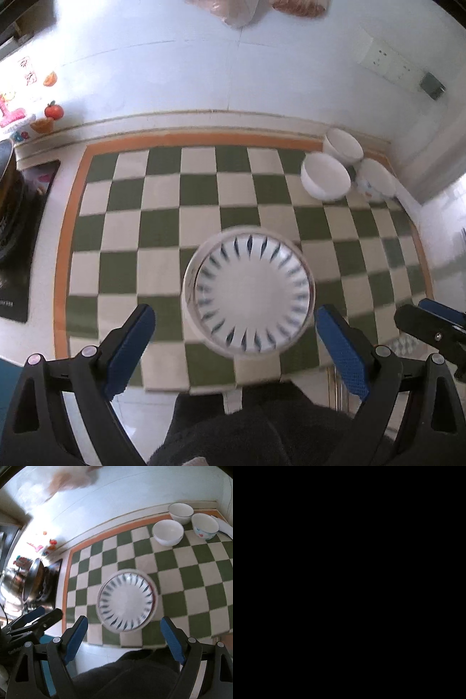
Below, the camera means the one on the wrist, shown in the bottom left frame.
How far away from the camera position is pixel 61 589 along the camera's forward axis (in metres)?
0.593

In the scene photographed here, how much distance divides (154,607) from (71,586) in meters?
0.434

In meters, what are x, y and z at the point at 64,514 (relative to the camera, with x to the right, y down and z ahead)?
(-0.273, -0.354, 0.448)

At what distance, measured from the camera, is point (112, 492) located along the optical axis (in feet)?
1.209

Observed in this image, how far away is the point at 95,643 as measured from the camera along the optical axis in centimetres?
39.1

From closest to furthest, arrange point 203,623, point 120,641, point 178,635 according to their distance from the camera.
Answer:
1. point 178,635
2. point 203,623
3. point 120,641

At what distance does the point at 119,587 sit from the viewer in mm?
397

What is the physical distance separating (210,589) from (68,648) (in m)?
0.397

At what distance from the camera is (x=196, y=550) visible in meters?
0.323

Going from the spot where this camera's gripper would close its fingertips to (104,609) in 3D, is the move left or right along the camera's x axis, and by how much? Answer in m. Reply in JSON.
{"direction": "left", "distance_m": 0.053}

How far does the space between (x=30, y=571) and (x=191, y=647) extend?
95.1 cm

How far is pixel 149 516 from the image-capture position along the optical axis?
1.554ft

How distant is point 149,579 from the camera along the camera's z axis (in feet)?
1.110

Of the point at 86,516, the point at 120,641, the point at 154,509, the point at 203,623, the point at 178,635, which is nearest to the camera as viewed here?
the point at 178,635

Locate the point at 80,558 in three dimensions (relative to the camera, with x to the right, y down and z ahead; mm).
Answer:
(-202, -137, 593)

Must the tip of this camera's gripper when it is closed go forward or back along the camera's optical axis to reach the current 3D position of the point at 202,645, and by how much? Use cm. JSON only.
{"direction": "back", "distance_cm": 7.2}

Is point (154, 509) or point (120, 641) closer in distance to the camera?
point (120, 641)

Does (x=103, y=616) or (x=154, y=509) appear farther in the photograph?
(x=154, y=509)

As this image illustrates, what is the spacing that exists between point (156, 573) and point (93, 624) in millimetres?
315

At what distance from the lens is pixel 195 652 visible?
0.162ft

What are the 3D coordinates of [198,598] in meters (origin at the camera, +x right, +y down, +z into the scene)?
(0.260, 0.048, 0.279)

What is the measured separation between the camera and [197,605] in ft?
0.901

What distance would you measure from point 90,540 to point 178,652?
2.164 feet

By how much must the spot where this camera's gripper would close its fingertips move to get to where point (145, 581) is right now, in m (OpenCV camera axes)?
(0.079, -0.046, 0.212)

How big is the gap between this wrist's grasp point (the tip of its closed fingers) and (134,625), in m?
0.209

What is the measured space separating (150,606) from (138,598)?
5.2 centimetres

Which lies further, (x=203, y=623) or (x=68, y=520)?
(x=68, y=520)
